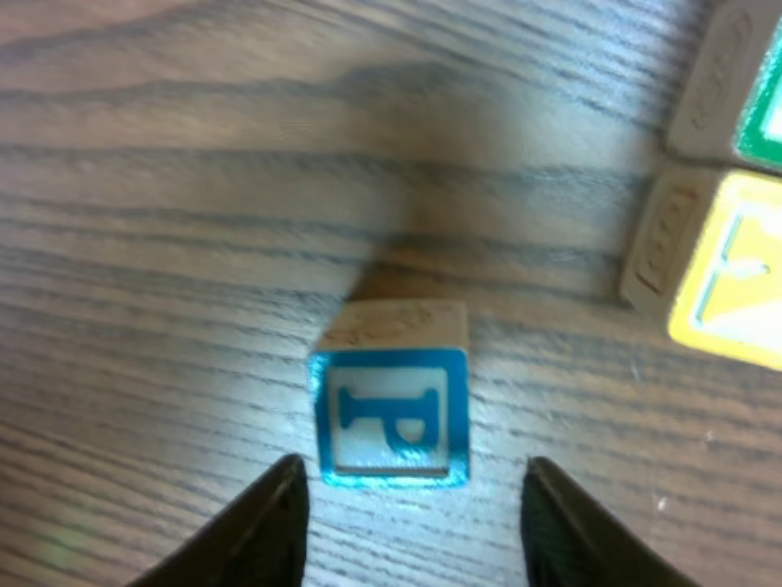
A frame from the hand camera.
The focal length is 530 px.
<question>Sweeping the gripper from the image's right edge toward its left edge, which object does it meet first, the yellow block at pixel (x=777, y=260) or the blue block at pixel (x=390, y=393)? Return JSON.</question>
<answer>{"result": "the yellow block"}</answer>
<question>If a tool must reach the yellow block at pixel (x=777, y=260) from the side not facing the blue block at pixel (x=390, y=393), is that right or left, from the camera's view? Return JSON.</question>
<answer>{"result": "right"}</answer>
